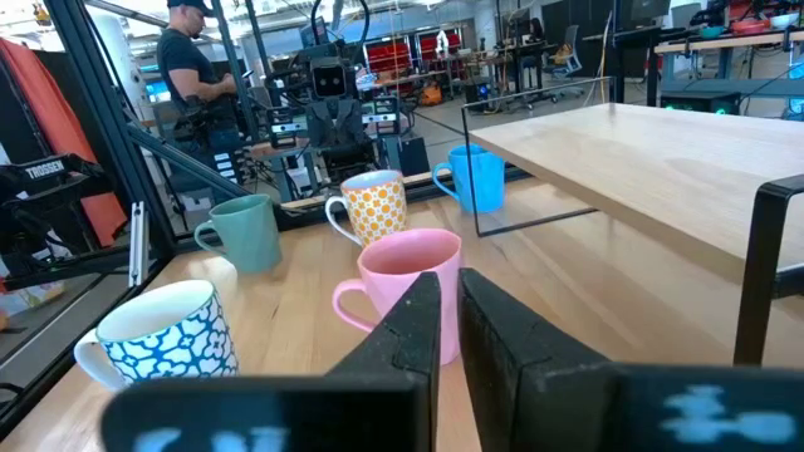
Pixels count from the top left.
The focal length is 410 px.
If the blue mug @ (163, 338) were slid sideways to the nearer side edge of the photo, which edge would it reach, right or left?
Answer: left
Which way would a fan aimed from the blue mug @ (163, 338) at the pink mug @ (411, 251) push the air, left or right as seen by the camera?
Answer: right
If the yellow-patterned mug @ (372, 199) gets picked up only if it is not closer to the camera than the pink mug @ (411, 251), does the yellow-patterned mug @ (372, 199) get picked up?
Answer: yes
